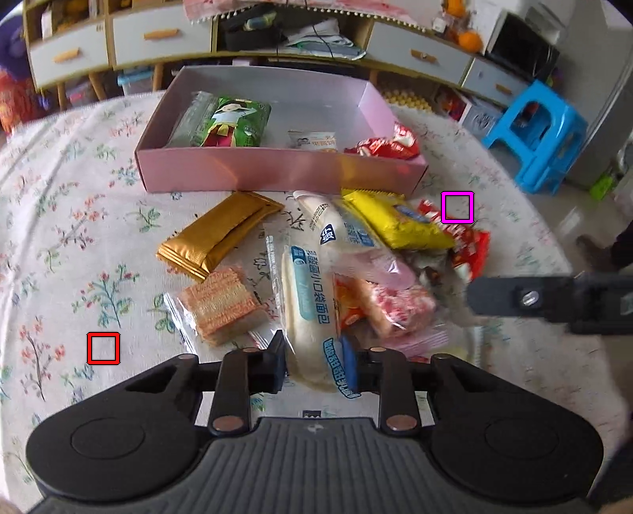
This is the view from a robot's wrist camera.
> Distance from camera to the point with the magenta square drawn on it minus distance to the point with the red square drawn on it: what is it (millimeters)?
143
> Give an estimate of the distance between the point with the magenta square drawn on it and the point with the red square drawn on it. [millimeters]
343
